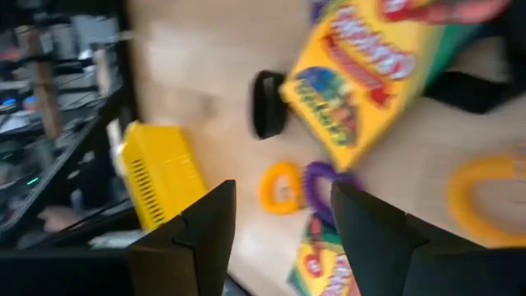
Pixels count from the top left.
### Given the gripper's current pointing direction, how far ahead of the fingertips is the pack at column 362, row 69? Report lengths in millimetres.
About 48 mm.

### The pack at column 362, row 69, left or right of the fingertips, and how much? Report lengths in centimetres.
Right: 4.1 cm.

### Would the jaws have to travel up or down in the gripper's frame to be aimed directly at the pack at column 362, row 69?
Up.

